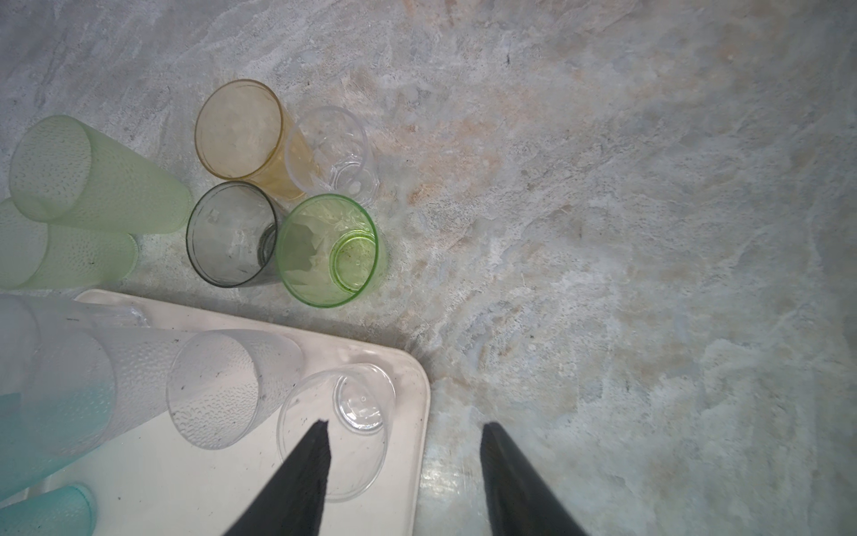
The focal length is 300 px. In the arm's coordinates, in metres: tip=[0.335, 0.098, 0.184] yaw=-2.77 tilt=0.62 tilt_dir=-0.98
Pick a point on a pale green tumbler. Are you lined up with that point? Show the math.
Pale green tumbler: at (81, 183)
Going straight down, the gripper lands at: (433, 358)
Offset right in the image ~ -0.247 m
Offset up in the image ~ 0.126 m
Image right, in the arm's axes = (cos(yaw), sin(yaw)) = (cos(-2.77), sin(-2.77)) = (-0.932, -0.363)
Image up, in the arm's axes = (-sin(yaw), cos(yaw)) = (0.363, -0.932)
Move = offset right * image right + offset up * image up = -0.247 * (-0.932, -0.363) + 0.126 * (0.363, -0.932) = (0.276, -0.028) m
Target = tip + move = (0.335, 0.098) + (0.276, -0.028) = (0.611, 0.070) m
Length of the move = sqrt(0.276**2 + (-0.028)**2) = 0.277 m
Lined up (within 0.02 m)? 0.277 >= 0.02, so no
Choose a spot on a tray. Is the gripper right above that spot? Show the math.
Tray: at (165, 486)
Going straight down, the gripper lands at: (433, 358)
Offset right in the image ~ -0.258 m
Offset up in the image ~ -0.117 m
Image right, in the arm's axes = (cos(yaw), sin(yaw)) = (cos(-2.77), sin(-2.77)) = (-0.932, -0.363)
Image up, in the arm's axes = (-sin(yaw), cos(yaw)) = (0.363, -0.932)
Move = offset right * image right + offset up * image up = -0.258 * (-0.932, -0.363) + (-0.117) * (0.363, -0.932) = (0.198, 0.203) m
Target = tip + move = (0.335, 0.098) + (0.198, 0.203) = (0.533, 0.301) m
Length of the move = sqrt(0.198**2 + 0.203**2) = 0.284 m
Lined up (within 0.02 m)? 0.284 >= 0.02, so no
